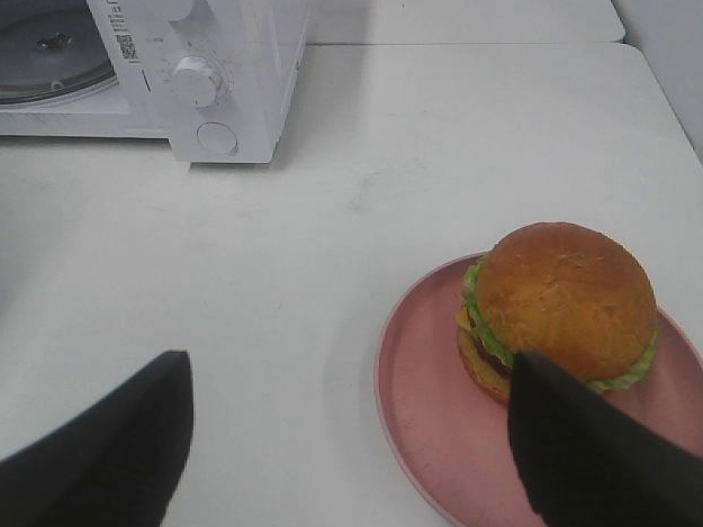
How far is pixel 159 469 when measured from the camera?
3.99 inches

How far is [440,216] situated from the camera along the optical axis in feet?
1.628

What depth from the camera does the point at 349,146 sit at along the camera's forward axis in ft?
1.851

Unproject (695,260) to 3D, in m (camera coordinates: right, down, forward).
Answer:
(0.277, -0.003, 0.456)

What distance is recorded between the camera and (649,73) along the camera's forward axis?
62.4 cm

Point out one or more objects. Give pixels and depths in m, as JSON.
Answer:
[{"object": "burger", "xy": [561, 294], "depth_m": 0.309}, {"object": "round pink plate", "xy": [426, 376], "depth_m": 0.391}]

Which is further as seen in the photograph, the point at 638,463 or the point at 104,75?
the point at 104,75

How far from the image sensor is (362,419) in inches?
14.96

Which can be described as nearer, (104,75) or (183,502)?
(183,502)

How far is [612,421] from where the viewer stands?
91 millimetres

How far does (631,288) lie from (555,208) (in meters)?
0.197

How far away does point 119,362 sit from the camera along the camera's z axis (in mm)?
417

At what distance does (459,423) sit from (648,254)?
223 mm

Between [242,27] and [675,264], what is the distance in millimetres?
388

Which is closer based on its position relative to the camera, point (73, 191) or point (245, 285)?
point (245, 285)

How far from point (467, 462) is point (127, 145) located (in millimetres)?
450

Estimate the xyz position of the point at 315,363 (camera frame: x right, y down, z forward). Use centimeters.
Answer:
(-2.6, 7.2, 40.8)

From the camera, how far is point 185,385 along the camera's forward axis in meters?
0.113
